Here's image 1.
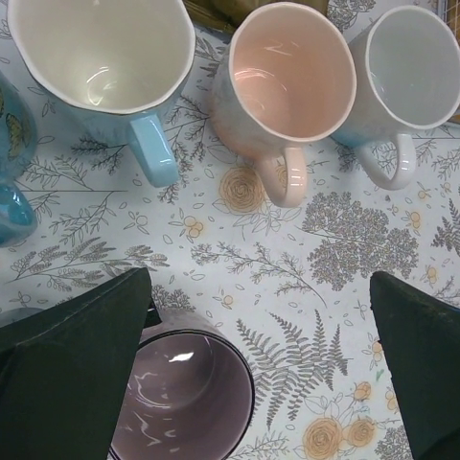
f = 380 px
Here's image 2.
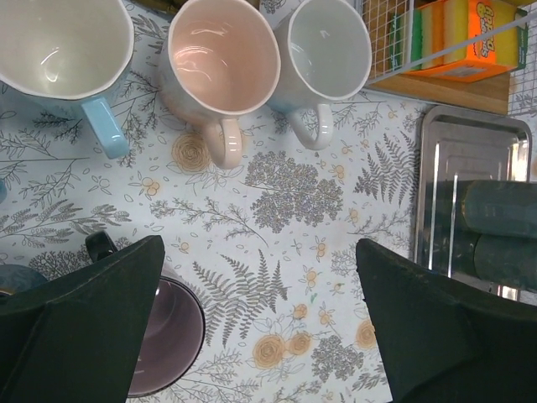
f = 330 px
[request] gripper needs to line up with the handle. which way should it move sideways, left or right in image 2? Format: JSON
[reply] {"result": "left"}
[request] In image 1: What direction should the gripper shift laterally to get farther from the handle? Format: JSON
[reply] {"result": "right"}
